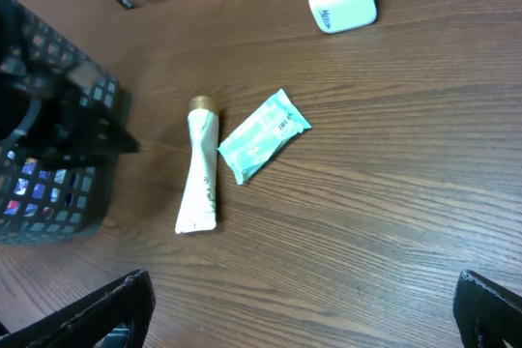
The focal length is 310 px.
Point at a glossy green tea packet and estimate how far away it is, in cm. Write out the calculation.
Location: (275, 122)
Edges: (228, 163), (295, 108)
Span in pixels = √((295 − 228)² + (163 − 108)²) = 87 px
Physical span ≈ 12.4 cm
Distance from the camera = focal length × physical span ÷ span in pixels = 310 × 12.4 ÷ 87 = 44.2 cm
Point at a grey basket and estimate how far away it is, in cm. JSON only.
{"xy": [51, 203], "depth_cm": 52.4}
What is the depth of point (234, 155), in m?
0.451
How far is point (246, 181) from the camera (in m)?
0.458
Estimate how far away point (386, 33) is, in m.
0.432
